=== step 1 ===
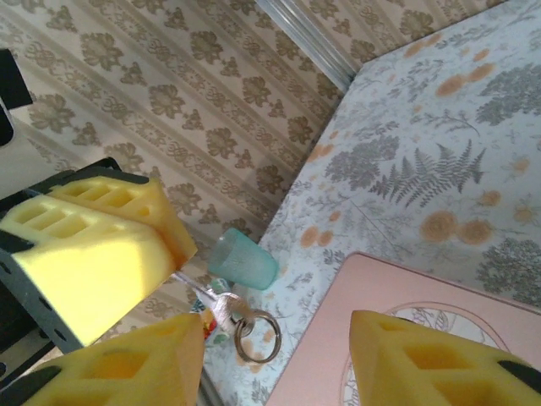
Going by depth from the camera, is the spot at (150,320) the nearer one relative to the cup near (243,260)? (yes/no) no
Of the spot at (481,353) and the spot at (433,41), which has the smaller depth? the spot at (481,353)
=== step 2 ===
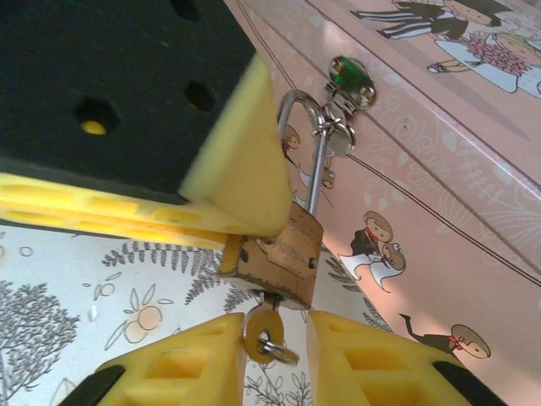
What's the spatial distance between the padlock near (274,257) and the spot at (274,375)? 0.082 m
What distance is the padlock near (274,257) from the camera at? 0.085 m
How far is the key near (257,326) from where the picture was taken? 0.083 m
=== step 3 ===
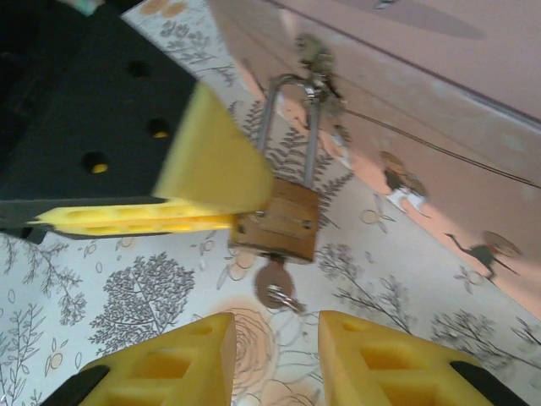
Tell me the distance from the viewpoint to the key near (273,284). 0.108 m
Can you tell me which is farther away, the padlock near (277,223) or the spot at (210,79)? the spot at (210,79)
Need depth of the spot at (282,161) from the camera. 0.200 m
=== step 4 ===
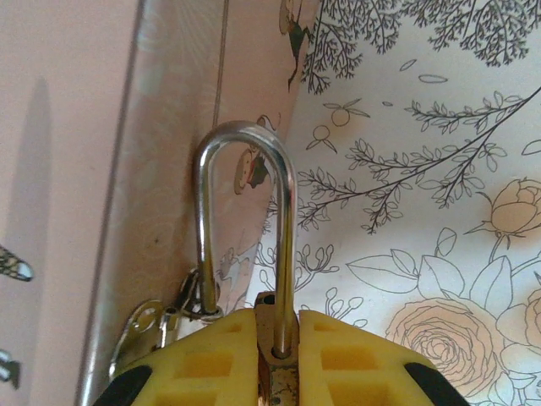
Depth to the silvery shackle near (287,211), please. 0.075 m
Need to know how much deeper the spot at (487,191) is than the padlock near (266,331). 0.028 m
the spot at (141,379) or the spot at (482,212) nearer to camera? the spot at (141,379)
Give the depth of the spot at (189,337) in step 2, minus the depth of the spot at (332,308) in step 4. -0.057 m
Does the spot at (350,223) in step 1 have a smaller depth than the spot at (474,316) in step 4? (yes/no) no
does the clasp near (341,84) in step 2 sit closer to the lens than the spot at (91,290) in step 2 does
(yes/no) yes
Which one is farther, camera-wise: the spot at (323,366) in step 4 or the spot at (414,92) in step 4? the spot at (414,92) in step 4
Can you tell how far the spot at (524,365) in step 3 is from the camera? 0.118 m
